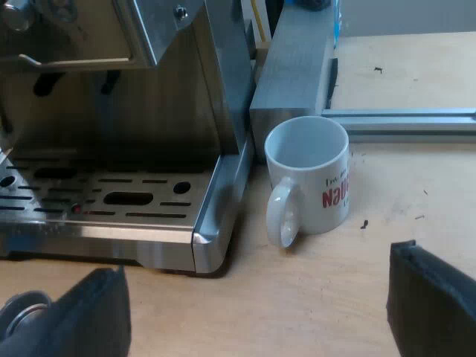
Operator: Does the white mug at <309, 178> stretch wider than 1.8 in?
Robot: yes
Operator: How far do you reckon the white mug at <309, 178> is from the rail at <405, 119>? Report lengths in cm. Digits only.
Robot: 19.1
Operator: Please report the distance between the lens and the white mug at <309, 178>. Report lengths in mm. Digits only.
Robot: 421
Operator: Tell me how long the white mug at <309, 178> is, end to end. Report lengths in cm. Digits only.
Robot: 12.2
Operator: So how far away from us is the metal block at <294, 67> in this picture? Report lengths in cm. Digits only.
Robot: 57.0
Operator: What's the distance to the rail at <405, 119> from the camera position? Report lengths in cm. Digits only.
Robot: 54.1
